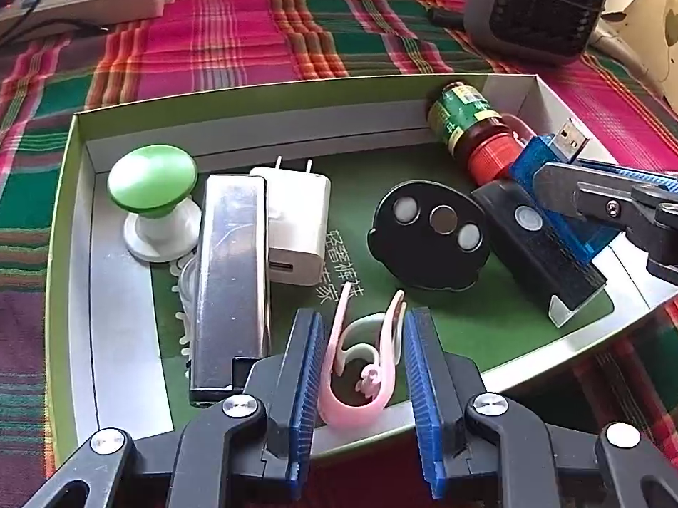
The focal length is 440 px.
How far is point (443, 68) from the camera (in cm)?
29.2
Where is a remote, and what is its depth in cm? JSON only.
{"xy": [431, 234], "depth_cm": 16.1}
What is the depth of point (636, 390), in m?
0.15
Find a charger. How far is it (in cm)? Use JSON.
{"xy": [296, 223], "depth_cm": 15.1}
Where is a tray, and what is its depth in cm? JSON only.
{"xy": [75, 223], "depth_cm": 13.8}
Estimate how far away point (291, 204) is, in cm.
15.6
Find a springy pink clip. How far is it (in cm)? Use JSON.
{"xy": [363, 373], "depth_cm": 12.2}
